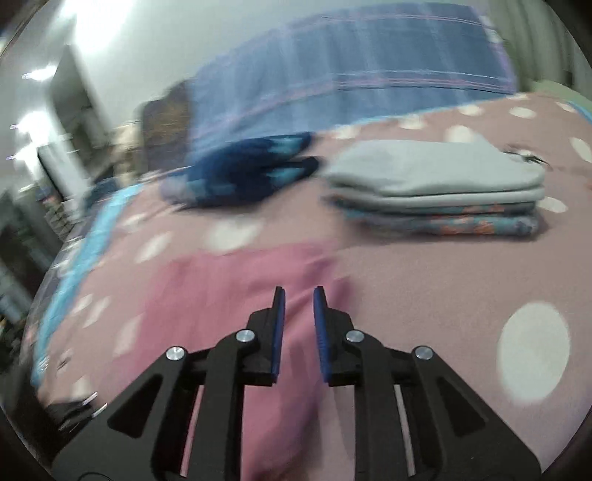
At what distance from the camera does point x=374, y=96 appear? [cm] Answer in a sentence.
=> The camera sees point x=374, y=96 at a depth of 64.3 cm.
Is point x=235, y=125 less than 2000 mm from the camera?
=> yep
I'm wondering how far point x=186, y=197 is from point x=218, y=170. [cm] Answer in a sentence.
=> distance from point x=218, y=170 to point x=186, y=197 is roughly 14.2 cm
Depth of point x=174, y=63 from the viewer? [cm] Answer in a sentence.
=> The depth of point x=174, y=63 is 87.5 cm.
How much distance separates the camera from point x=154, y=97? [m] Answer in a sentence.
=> Point x=154, y=97 is at a depth of 0.955 m.
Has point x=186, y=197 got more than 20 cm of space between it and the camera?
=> yep
